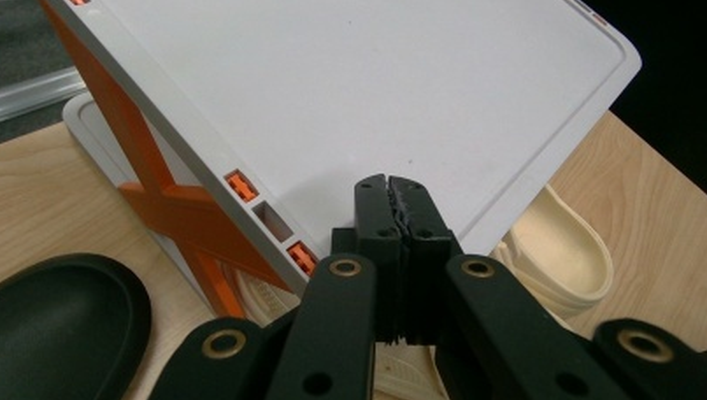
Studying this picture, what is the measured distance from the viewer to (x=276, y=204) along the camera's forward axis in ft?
0.340

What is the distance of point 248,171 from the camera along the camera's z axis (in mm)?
106

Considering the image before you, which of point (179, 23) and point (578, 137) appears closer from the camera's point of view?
point (179, 23)

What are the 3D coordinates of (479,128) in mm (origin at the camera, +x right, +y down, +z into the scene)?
(50, -28, 150)

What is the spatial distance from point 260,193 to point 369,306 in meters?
0.053

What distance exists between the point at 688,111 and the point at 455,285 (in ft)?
2.340

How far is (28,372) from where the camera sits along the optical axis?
181mm

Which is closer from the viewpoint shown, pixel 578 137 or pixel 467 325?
pixel 467 325

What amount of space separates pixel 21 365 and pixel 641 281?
48.6 cm

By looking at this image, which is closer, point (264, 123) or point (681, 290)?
point (264, 123)

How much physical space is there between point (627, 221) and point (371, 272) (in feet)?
1.478

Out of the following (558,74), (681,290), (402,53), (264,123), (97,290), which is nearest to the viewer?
(264,123)

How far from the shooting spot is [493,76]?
17.0 centimetres

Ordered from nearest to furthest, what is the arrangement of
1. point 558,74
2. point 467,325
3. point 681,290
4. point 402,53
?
point 467,325 → point 402,53 → point 558,74 → point 681,290

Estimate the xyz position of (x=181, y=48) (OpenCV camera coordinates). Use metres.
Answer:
(-0.056, -0.050, 0.124)

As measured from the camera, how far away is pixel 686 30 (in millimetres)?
554

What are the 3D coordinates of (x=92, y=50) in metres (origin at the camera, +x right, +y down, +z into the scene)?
(-0.083, -0.048, 0.120)

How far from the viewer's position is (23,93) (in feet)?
2.968

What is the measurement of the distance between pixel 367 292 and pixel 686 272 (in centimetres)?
48.8

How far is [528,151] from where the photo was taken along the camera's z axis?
15.2 cm

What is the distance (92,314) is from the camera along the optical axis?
201 millimetres

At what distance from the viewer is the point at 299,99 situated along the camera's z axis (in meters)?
0.130
